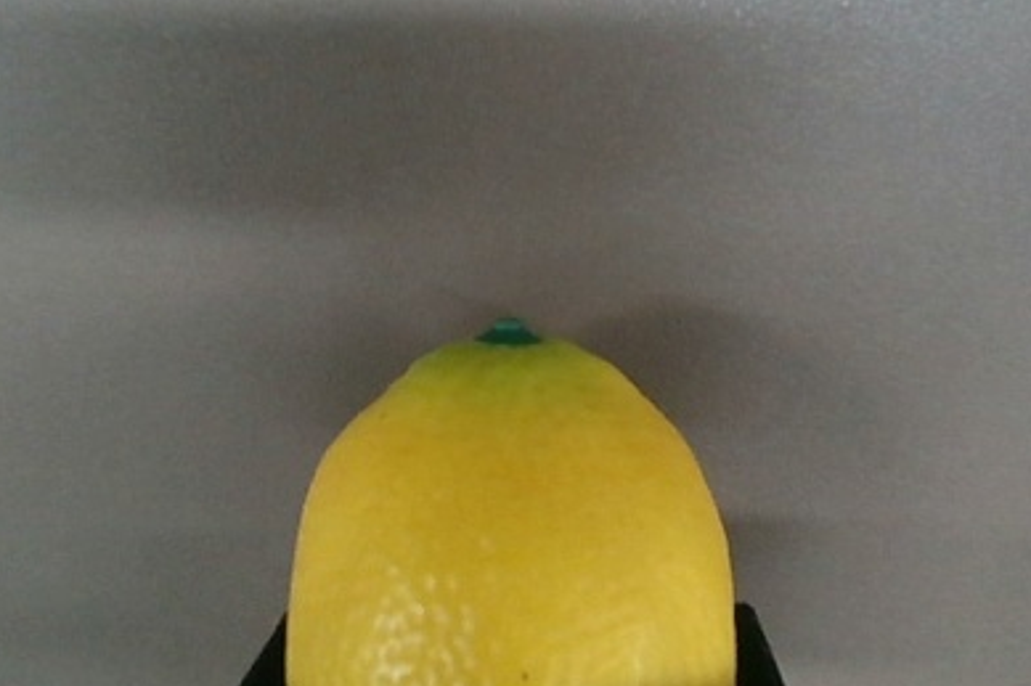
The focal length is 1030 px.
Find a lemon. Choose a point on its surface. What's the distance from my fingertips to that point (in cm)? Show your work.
Where the fingertips would meet: at (519, 652), depth ≈ 16.4 cm
Lemon: at (512, 621), depth ≈ 10.8 cm
Ahead = object depth − fingertip depth = 10.8 − 16.4 = -5.6 cm
Right of the fingertips ≈ 0.3 cm
Down from the fingertips ≈ -2.4 cm
Distance = √(ahead² + right² + down²) = √((-5.6)² + 0.3² + (-2.4)²) = 6.1 cm
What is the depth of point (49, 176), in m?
0.15
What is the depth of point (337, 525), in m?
0.12
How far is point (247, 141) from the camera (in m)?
0.15
